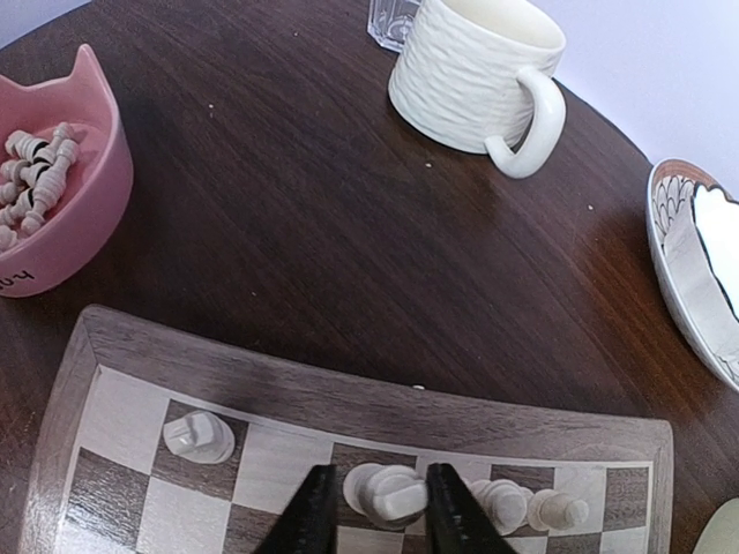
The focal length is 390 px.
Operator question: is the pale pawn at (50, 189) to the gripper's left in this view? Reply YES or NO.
YES

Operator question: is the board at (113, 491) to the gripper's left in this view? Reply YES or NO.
YES

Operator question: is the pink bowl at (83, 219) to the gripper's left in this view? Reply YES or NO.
YES

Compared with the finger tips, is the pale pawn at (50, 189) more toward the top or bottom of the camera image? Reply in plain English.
The pale pawn at (50, 189) is closer to the top edge than the finger tips.

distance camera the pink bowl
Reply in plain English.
The estimated depth of the pink bowl from the camera is 0.143 m.

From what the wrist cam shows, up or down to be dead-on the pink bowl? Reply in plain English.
Pointing the TCP at the pink bowl means moving it in the image up.

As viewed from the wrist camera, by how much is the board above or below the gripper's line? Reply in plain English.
For the arm to point straight at the board, its up/down shift in the gripper's own frame is 0.024 m down.

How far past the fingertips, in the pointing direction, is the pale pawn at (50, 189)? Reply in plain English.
Along the tool axis, the pale pawn at (50, 189) sits beyond the tool tip by 0.091 m.

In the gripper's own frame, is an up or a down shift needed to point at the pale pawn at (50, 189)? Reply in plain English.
In the gripper's own frame, pointing straight at the pale pawn at (50, 189) requires the gripper to move up.

